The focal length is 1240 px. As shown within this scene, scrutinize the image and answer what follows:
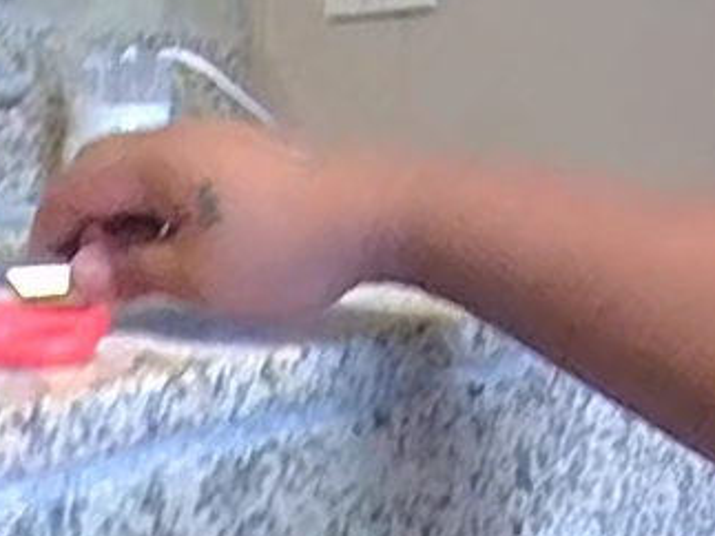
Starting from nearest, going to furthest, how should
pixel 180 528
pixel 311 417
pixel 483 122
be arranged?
pixel 180 528 < pixel 311 417 < pixel 483 122

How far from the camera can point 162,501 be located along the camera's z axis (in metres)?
0.374

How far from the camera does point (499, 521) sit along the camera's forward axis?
1.693 feet

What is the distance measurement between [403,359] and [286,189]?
92 millimetres

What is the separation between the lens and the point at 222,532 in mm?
397

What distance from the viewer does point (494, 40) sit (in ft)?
3.441

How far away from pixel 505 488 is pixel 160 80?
619mm

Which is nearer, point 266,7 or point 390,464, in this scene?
point 390,464

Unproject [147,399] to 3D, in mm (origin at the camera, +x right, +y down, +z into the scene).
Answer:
(-62, 39, 366)

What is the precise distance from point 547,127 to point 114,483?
2.581ft

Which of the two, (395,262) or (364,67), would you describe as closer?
(395,262)

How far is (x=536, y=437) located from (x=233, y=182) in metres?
0.196

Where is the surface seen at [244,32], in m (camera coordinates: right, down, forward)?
(-0.113, -0.236, 1.240)

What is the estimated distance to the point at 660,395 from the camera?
380 mm

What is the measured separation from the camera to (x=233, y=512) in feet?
1.307

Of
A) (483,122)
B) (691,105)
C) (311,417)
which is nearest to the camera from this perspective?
(311,417)

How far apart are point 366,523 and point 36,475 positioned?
0.486ft

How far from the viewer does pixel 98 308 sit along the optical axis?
0.442 meters

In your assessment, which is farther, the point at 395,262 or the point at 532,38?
the point at 532,38

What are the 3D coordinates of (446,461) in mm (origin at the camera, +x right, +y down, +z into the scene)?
(34, 74, 482)

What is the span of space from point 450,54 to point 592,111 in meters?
0.133

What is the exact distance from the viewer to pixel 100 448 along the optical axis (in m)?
0.355

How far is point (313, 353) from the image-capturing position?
421 millimetres
